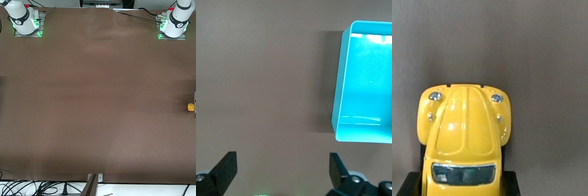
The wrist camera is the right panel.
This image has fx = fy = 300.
nearer the camera? the yellow beetle car seen at (463, 171) or the spot at (438, 55)
a. the yellow beetle car seen at (463, 171) b. the spot at (438, 55)
-> a. the yellow beetle car seen at (463, 171)
Figure out whether the spot at (487, 144) or the spot at (506, 16) is nearer the camera.
a. the spot at (487, 144) b. the spot at (506, 16)
-> a. the spot at (487, 144)
What depth would a depth sensor at the camera report for the spot at (490, 22)?
a. 15.9 cm b. 31.5 cm
-> a. 15.9 cm
which of the spot at (583, 55) and the spot at (438, 92) does the camera see from farther away
a. the spot at (438, 92) b. the spot at (583, 55)
-> b. the spot at (583, 55)
I want to know how far the spot at (483, 167) is from the camera.
a. 13.8 cm b. 27.3 cm
-> a. 13.8 cm
How far do you reckon the yellow beetle car seen at (463, 171) is from the spot at (506, 16)?
a. 4.5 cm b. 8.3 cm
-> b. 8.3 cm
Please compute the straight-line distance between the spot at (438, 92) and the spot at (490, 22).
a. 4.8 cm b. 9.9 cm
-> a. 4.8 cm
